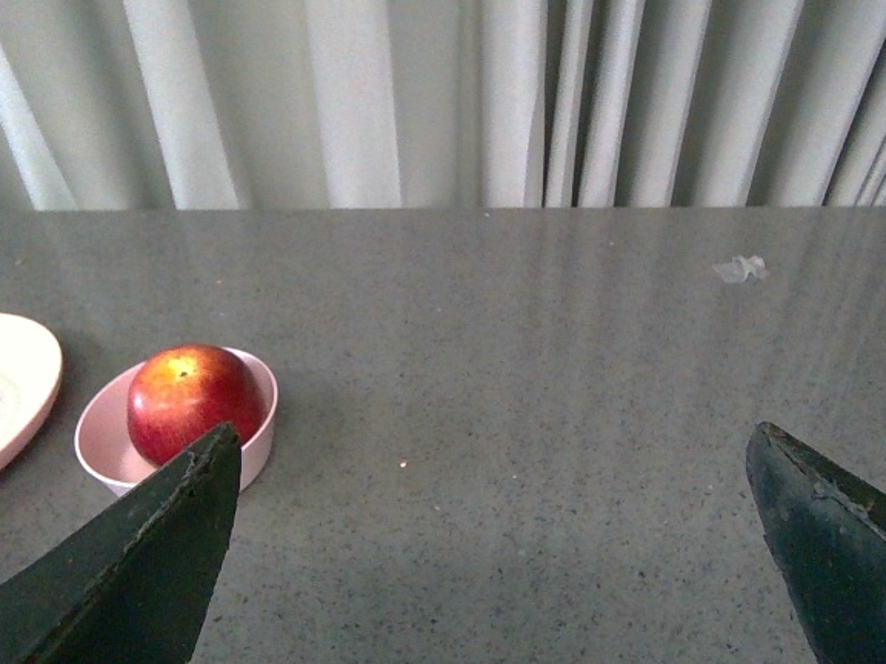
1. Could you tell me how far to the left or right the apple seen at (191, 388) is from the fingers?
left by 15.1 cm
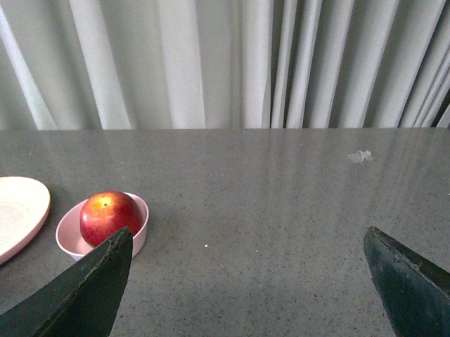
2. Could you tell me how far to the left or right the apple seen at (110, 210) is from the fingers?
left by 15.2 cm
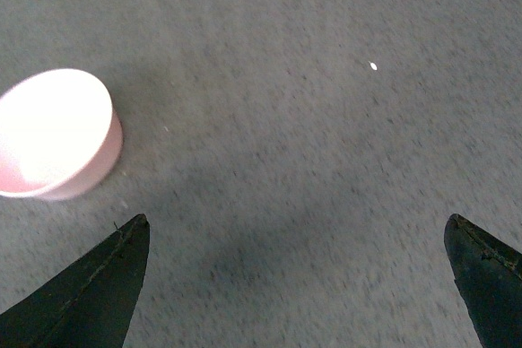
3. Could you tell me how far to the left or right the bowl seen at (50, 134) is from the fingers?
left by 20.6 cm
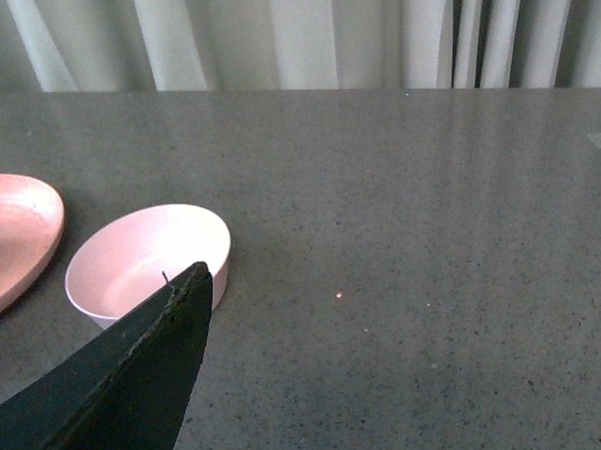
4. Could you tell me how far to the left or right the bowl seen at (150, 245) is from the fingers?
left by 19.8 cm
